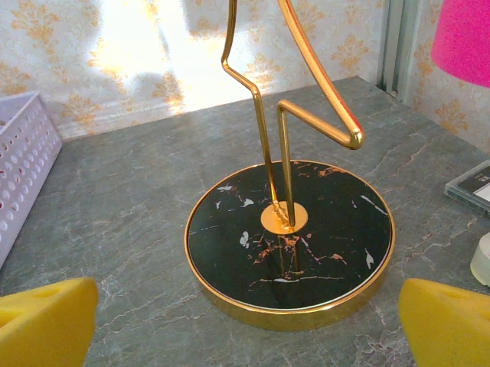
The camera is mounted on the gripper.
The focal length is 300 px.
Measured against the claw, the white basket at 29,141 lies left.
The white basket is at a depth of 13.6 in.
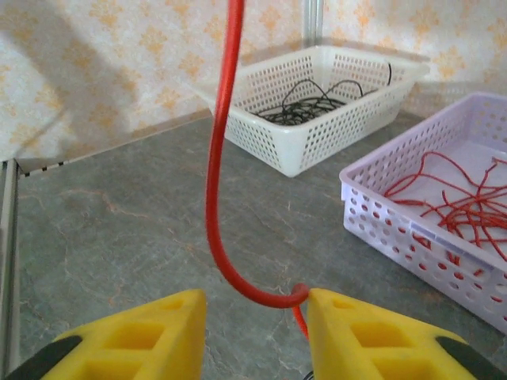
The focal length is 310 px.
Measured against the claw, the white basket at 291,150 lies right.
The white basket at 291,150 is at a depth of 16.5 in.
